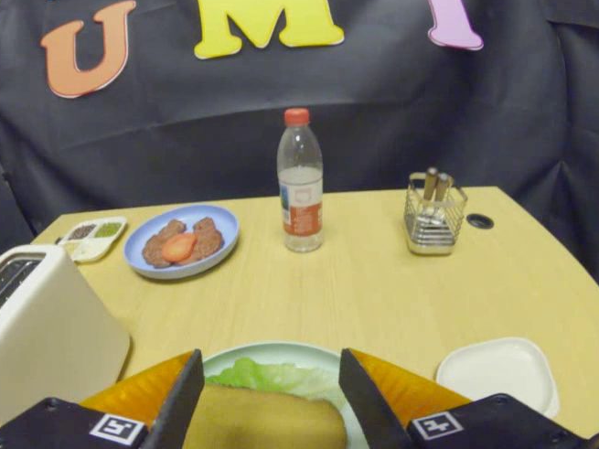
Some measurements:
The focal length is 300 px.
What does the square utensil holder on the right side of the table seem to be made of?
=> Metal wire
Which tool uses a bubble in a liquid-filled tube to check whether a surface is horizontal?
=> A spirit level
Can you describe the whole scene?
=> A gripper with two orange-and-black fingers reaches over a light wood-coloured table, near a plate holding a bread-like item and green leaves. Also on the table are a blue plate of food, a bottle with a red cap, a wire holder, a small sectioned dish, a white dish and a white appliance. Behind it hangs a dark cloth with large colourful letters.
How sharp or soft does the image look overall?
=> The image looks somewhat soft and slightly blurry, though the main objects are still easy to recognize.
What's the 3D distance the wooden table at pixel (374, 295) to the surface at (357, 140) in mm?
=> It comes to 491 mm.
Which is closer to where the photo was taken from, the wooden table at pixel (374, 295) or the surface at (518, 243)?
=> The wooden table at pixel (374, 295) is nearer the lens.
